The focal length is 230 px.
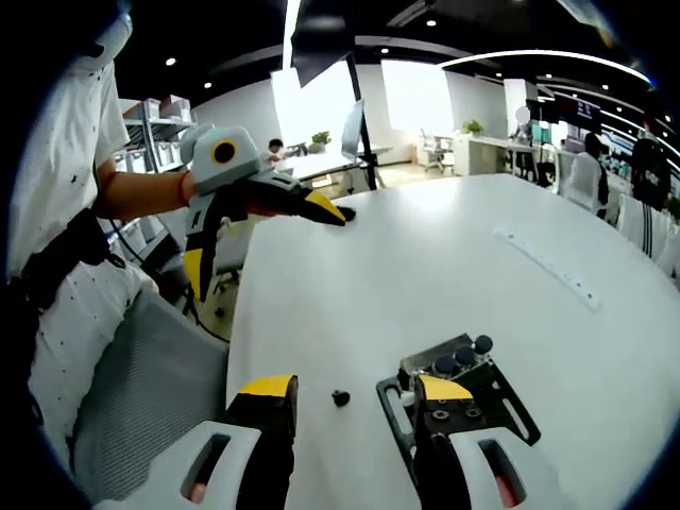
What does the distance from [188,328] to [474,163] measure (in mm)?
4093

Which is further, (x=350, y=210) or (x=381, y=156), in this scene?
(x=381, y=156)

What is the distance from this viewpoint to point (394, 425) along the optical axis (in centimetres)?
18.2

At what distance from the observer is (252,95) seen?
292.4 cm

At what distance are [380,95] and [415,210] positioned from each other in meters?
4.528

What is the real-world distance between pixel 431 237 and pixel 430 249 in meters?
0.048

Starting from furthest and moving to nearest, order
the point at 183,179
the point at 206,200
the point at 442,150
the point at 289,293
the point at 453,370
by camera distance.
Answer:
1. the point at 442,150
2. the point at 289,293
3. the point at 183,179
4. the point at 206,200
5. the point at 453,370

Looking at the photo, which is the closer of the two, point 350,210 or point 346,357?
point 346,357

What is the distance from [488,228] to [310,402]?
1.658 feet

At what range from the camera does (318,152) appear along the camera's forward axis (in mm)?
2750

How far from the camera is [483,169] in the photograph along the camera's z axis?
314.9 centimetres

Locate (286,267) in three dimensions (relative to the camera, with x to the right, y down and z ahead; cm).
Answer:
(-13.3, -0.7, 45.4)

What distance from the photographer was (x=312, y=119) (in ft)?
11.391

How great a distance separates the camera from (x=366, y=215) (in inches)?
23.91

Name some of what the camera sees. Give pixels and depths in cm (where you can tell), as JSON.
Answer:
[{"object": "rubber stopper", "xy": [340, 400], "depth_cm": 21.2}, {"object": "vise", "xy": [499, 409]}]

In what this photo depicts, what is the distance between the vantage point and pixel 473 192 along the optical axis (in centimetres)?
66.4

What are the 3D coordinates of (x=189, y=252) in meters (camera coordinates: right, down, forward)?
(-0.150, -0.017, 0.171)

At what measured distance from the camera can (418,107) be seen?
377.4 cm
